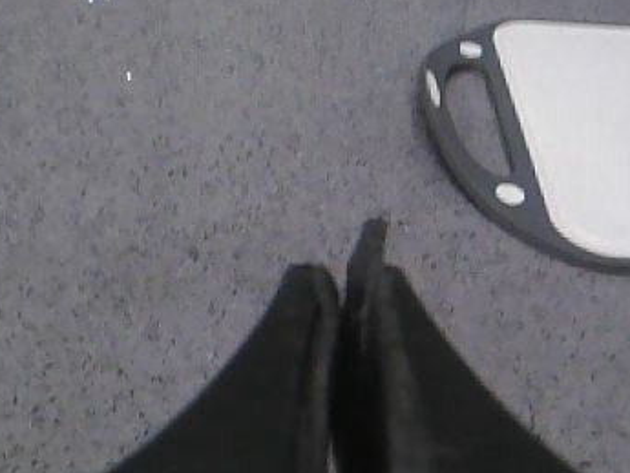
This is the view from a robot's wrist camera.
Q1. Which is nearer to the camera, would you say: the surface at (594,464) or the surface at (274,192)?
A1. The surface at (594,464)

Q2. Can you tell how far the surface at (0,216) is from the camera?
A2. 0.440 metres

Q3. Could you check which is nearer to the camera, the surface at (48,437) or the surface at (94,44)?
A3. The surface at (48,437)

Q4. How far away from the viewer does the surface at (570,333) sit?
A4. 0.407 metres

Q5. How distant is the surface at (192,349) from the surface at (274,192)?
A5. 0.107 metres

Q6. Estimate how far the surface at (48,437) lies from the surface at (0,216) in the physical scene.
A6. 0.130 metres

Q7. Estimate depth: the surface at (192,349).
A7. 0.388 metres

